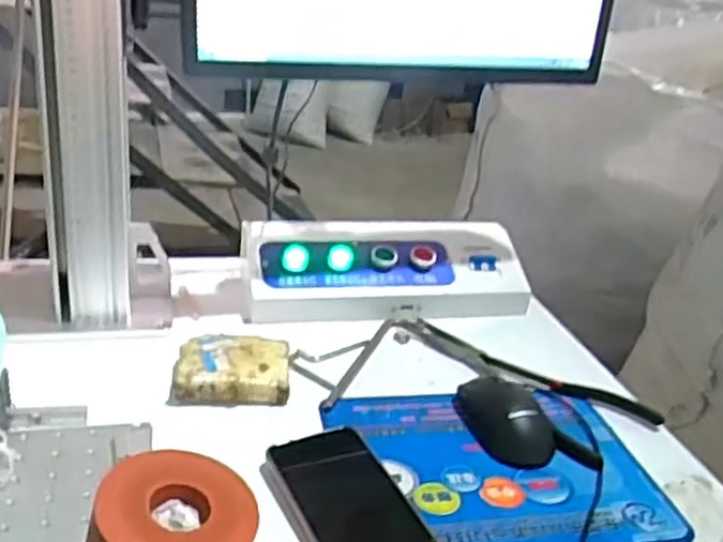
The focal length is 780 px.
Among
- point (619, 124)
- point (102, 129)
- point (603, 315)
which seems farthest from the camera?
point (603, 315)

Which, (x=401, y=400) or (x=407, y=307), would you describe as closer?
(x=401, y=400)

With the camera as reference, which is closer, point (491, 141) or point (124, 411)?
point (124, 411)

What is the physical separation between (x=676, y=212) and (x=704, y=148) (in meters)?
0.094

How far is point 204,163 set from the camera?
83.31 inches

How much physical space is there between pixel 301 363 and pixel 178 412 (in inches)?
5.18

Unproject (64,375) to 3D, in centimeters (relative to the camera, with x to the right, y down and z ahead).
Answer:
(-25.8, 9.1, 68.6)

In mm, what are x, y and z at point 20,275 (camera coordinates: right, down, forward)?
(-365, 5, 847)

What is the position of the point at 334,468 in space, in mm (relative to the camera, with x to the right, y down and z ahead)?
(-20, 149, 588)

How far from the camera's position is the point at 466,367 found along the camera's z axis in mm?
762

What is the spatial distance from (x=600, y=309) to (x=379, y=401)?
2.097 ft

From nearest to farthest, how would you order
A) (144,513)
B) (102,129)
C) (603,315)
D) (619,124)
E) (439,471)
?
(144,513)
(439,471)
(102,129)
(619,124)
(603,315)

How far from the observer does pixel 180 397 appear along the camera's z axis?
2.176ft

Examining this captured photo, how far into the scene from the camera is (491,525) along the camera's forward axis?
1.841 feet

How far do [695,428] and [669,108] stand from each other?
44.5 cm

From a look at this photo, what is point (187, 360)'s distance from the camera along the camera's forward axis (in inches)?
27.17

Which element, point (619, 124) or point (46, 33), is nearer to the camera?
point (46, 33)

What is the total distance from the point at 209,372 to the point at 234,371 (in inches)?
0.81

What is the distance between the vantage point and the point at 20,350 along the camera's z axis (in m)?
0.698

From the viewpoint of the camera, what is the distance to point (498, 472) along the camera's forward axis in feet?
2.007

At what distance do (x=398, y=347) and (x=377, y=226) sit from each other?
6.41 inches

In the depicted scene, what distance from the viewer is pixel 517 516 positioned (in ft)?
1.878

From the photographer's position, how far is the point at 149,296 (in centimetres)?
81.2
